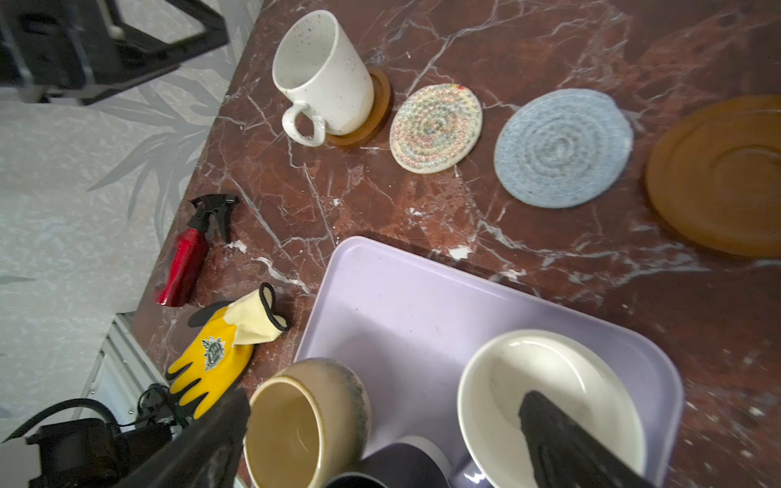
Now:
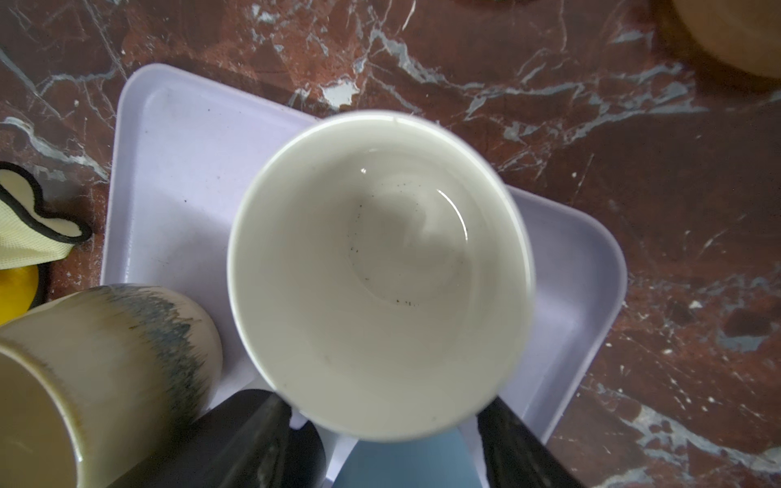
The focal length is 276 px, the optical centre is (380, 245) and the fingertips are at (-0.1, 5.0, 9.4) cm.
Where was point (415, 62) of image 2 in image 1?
[506, 237]
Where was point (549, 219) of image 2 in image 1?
[612, 336]
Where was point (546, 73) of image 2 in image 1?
[592, 246]
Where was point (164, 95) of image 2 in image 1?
[355, 250]
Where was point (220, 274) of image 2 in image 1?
[372, 359]
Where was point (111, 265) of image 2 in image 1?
[304, 347]
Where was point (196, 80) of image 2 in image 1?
[376, 244]
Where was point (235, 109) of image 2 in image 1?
[396, 259]
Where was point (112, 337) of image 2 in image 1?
[334, 386]
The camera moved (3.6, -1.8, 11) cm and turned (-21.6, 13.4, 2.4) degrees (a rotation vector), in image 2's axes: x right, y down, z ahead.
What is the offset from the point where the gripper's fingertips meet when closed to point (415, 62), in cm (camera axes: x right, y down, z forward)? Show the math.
In image 1: (506, 237)
Lens distortion: small, but non-square pixels can throw off triangulation
Estimated depth ≈ 14.7 cm
Right of the camera ≈ 1.9 cm
Down from the camera ≈ -9.2 cm
From the fingertips = (right, down, depth) − fingertips = (1.9, -9.2, 14.7) − (-0.1, 5.0, 9.4) = (2.0, -14.2, 5.3) cm
Would the fingertips close on that exact spot? no
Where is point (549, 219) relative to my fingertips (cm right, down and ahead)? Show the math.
In image 1: (612, 336)
Lens distortion: small, but non-square pixels can throw off triangulation
Estimated depth ≈ 13.6 cm
Right of the camera = (x − centre x) × depth / focal length = (549 − 380) × 13.6 / 276 = 8.3 cm
Down from the camera = (y − centre y) × depth / focal length = (219 − 245) × 13.6 / 276 = -1.3 cm
From the fingertips = (right, down, depth) − fingertips = (8.3, -1.3, 13.6) − (-0.1, 5.0, 9.4) = (8.4, -6.3, 4.2) cm
Would the fingertips close on that exact spot? no
